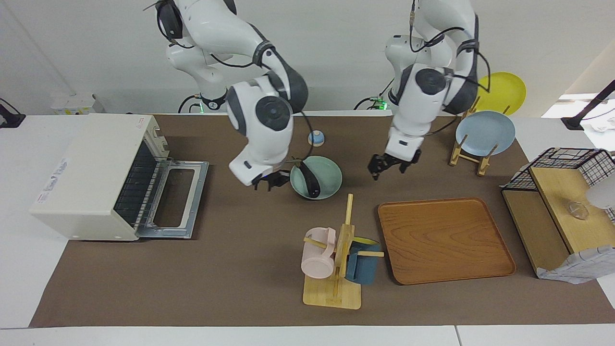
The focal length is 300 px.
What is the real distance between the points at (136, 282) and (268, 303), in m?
0.383
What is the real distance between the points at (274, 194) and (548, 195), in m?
0.827
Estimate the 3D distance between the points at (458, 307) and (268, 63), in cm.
81.0
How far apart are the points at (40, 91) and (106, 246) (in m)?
1.562
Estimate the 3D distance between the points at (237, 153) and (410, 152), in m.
0.664
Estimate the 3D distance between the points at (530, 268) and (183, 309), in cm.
101.1
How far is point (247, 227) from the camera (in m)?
0.947
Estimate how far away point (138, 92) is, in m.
1.860
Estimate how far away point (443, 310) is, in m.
0.808
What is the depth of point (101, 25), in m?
1.519
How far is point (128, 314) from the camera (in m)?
0.793
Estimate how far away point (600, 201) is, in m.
0.749
